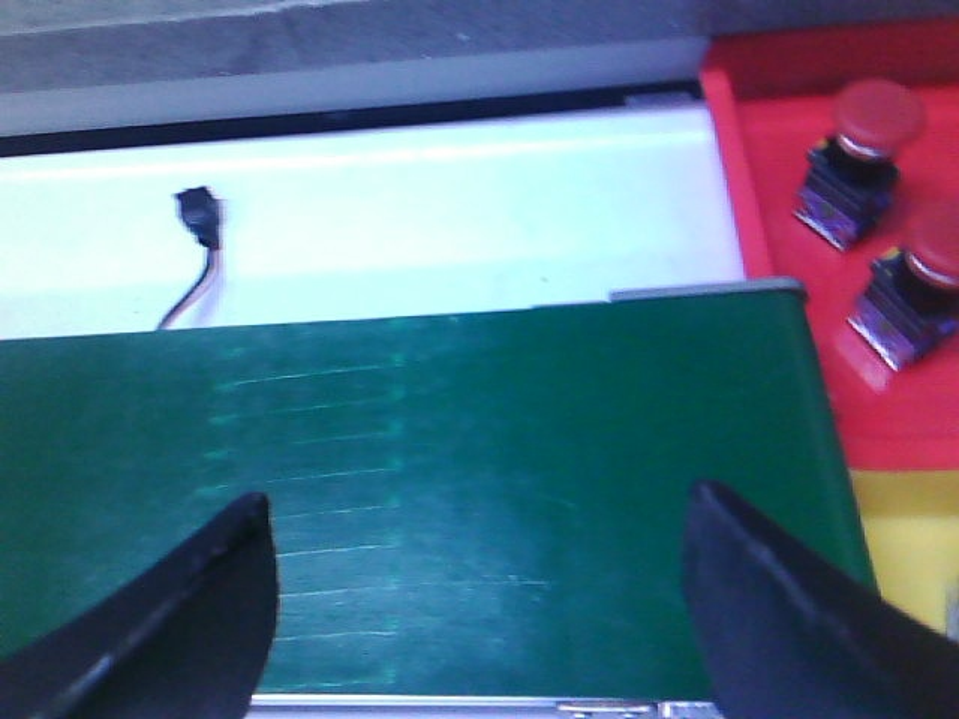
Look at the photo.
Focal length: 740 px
> to point at the red tray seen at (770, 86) how must the gripper move in left right and up down
In millimeters, please. A rough figure will do.
Right 161 millimeters, up 59 millimeters
> By how much, and which way, is the red button seen at (880, 116) off to the side of the gripper in millimeters? A rough figure will do.
Right 172 millimeters
> What's the along-axis gap between the gripper tips and the red tray in millimeters? A rough figure will do.
347 millimeters
> After a 400 millimeters push forward along its pointing axis, is the end effector still shy of the red button seen at (880, 116)? (Y/N)
N
